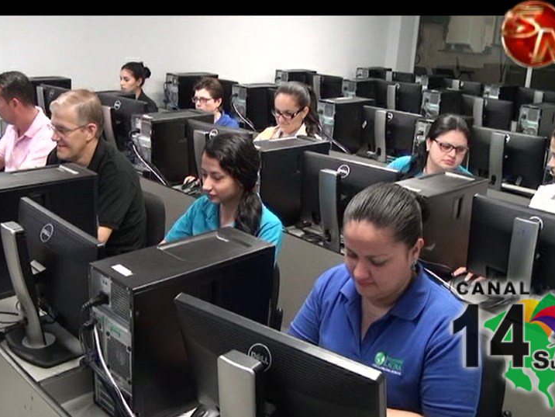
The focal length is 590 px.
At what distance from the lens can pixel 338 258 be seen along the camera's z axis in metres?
2.39

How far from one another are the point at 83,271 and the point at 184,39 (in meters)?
5.26

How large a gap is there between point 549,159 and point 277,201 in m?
1.44

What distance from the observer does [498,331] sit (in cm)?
178

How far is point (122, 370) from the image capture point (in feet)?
4.21

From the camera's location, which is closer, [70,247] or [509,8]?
[70,247]

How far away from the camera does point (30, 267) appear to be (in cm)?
149

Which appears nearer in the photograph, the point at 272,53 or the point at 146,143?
the point at 146,143

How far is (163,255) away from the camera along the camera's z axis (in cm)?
135

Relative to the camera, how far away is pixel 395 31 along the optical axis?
8.79 m

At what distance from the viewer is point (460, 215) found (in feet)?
7.12

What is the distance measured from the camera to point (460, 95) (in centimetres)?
589

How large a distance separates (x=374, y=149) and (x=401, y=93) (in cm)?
251

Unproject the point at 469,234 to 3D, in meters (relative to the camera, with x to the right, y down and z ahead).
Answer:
(0.66, 0.09, 2.08)

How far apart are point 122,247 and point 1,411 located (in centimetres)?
73

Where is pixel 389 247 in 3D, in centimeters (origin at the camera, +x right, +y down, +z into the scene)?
(23, 8, 124)

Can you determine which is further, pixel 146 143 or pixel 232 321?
pixel 146 143

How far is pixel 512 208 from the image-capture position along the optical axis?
1909 mm

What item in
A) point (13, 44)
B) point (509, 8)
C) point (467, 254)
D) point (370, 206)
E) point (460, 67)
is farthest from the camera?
point (460, 67)

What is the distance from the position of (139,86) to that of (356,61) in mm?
4177

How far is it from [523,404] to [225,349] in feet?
4.19

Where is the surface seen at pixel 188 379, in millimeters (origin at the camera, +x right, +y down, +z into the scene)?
(-204, 393, 1359)

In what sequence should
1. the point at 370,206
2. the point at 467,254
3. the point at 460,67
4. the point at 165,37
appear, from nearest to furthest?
the point at 370,206
the point at 467,254
the point at 165,37
the point at 460,67
